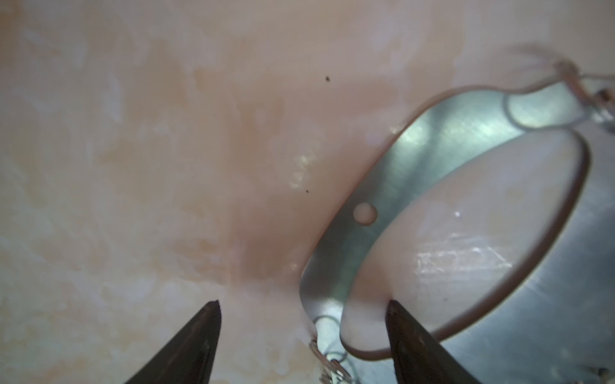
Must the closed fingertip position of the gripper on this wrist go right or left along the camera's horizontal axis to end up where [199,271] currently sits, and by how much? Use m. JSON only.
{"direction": "left", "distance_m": 0.053}

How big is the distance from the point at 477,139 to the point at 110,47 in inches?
5.72

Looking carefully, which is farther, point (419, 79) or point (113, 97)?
point (113, 97)

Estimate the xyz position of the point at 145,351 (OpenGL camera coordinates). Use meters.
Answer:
(-0.101, -0.098, -0.138)

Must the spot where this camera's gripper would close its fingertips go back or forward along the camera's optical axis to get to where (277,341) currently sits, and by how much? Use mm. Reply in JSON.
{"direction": "forward", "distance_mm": 21}

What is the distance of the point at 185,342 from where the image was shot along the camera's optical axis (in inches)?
2.76

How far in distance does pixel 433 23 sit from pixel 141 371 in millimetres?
130

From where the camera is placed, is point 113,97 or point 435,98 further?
point 113,97

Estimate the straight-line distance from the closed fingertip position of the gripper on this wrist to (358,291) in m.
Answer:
0.027

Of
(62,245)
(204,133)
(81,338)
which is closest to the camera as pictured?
(204,133)

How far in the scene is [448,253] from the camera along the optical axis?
0.086 metres

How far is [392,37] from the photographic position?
2.77 inches

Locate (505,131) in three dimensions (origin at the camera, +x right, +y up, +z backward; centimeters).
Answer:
(6.7, 1.8, -7.1)

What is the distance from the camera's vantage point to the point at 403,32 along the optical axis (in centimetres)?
7.0

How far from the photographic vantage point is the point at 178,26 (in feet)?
0.268

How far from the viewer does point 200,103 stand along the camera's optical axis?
8.8cm

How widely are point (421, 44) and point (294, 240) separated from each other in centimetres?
8.2

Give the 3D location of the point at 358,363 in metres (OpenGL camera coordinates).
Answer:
(0.028, -0.083, -0.109)

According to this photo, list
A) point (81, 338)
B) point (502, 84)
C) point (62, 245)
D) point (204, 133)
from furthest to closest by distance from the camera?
point (81, 338) → point (62, 245) → point (204, 133) → point (502, 84)

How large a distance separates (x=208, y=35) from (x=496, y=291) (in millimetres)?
146

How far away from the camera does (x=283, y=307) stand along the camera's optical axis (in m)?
0.108

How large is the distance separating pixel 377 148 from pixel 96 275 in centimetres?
16.9

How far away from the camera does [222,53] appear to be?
81 millimetres

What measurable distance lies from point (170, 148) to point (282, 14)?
0.069 m

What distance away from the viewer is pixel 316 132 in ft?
0.272

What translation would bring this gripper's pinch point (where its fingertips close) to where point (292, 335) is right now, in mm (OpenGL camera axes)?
(-4, -21, -18)

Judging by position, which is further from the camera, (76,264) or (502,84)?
(76,264)
